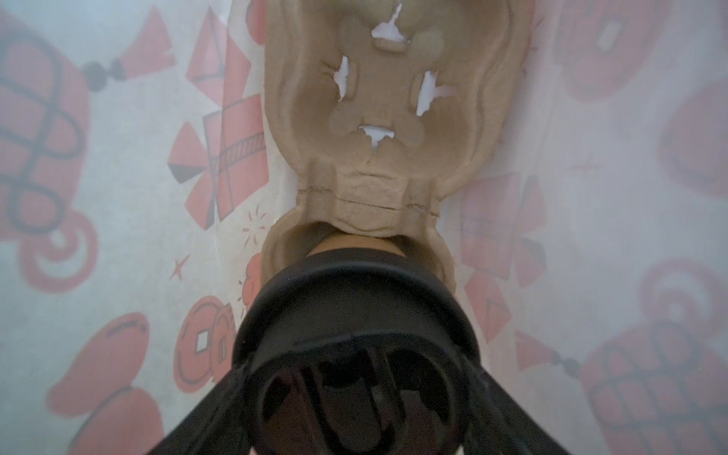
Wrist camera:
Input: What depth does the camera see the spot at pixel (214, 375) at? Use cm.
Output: Approximately 16.1 centimeters.
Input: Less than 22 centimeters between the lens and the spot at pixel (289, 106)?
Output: yes
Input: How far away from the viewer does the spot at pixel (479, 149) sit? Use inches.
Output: Roughly 4.6 inches from the viewpoint.
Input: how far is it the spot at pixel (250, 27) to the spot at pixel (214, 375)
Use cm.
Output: roughly 18.6 centimeters
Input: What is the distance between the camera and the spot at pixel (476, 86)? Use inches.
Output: 4.5 inches, roughly.
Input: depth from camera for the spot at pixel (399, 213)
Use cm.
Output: That's 11.8 centimeters.
